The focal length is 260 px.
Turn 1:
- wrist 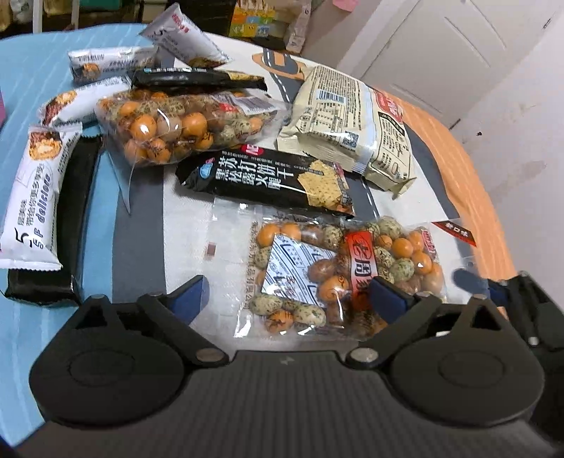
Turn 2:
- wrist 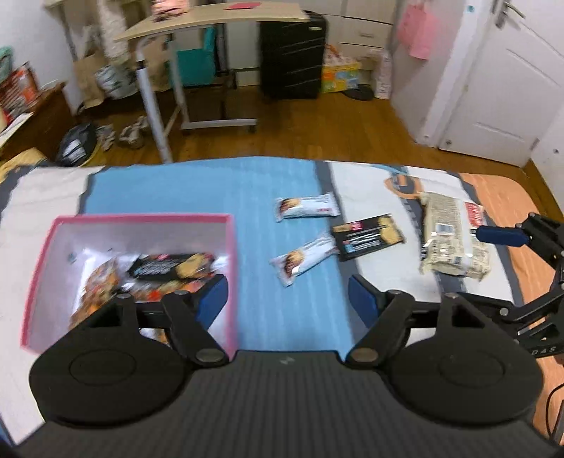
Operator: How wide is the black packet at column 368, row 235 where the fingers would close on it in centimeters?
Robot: 5.5 centimetres
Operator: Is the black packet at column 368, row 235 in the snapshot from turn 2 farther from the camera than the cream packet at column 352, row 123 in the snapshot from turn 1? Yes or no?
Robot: Yes
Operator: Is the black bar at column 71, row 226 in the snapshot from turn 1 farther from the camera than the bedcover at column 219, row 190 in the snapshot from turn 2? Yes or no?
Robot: No
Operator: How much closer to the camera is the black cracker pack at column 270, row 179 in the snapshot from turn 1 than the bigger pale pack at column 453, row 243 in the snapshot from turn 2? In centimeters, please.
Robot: 19.3 centimetres
